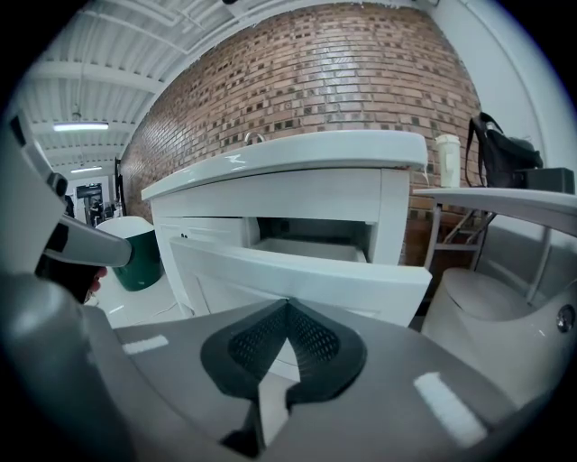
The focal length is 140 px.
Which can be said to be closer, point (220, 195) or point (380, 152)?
point (380, 152)

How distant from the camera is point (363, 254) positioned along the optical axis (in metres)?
0.296

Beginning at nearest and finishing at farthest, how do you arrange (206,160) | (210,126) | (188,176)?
(206,160) < (188,176) < (210,126)

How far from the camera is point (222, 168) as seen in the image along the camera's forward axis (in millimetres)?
258

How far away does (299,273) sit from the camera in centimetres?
10.3

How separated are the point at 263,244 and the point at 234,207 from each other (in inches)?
4.75

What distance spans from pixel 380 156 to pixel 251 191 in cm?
24.8

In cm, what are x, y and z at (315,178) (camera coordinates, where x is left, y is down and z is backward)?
(-4.5, -9.3, -22.7)

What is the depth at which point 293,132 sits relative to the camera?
65.5cm

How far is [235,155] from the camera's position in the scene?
24.0cm

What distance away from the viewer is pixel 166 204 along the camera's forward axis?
1.435 ft

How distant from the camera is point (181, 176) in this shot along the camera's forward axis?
31.3 centimetres

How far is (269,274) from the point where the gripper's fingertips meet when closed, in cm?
2.0

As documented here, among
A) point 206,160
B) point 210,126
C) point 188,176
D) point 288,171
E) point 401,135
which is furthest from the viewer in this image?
point 210,126

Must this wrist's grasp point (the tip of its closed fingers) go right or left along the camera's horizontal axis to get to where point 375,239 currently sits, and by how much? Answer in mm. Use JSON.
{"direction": "right", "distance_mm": 162}

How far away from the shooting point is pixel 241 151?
0.234 metres

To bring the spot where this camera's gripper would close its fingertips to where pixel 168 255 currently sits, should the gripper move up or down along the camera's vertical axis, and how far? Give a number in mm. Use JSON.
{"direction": "down", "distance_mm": 68}

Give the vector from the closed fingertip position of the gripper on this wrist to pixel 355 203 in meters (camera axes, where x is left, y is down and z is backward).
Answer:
(-0.119, -0.100, -0.108)

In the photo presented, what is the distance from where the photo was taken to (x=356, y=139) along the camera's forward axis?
0.544ft

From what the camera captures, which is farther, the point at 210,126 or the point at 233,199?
the point at 210,126

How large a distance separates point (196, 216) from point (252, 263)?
1.246 ft

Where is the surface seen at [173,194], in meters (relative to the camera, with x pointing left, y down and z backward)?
(0.423, -0.135, -0.399)

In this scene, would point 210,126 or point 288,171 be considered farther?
point 210,126

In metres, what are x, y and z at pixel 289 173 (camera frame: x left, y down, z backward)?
(-0.001, -0.106, -0.239)

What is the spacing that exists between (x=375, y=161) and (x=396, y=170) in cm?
4.8

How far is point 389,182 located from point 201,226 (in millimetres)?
479

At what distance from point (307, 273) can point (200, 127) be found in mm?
1395
